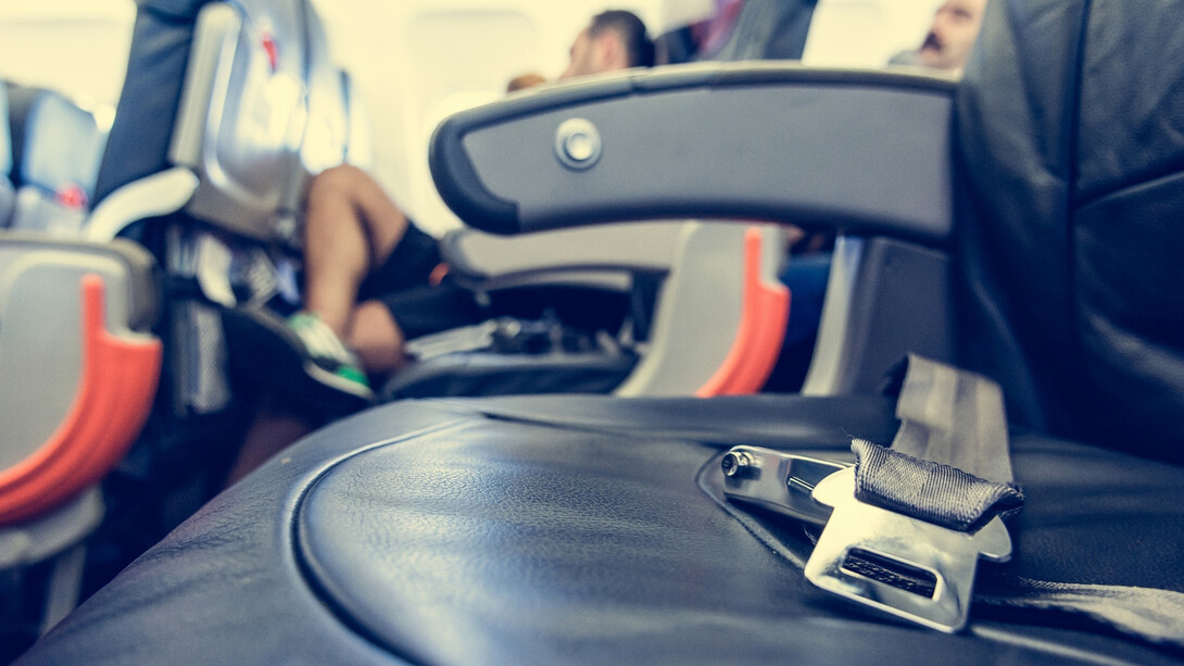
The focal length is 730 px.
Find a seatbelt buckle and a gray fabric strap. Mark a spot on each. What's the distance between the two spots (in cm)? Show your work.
Seatbelt buckle: at (899, 558), depth ~ 22.3 cm
Gray fabric strap: at (930, 490), depth ~ 23.4 cm
Difference across the image ~ 2.4 cm
Depth difference = 23.4 - 22.3 = 1.1 cm
Total distance = sqrt(difference across the image**2 + depth difference**2) = sqrt(2.4**2 + 1.1**2) = 2.6 cm
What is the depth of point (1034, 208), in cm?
33.8
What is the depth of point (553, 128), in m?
0.344
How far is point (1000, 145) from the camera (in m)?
0.348
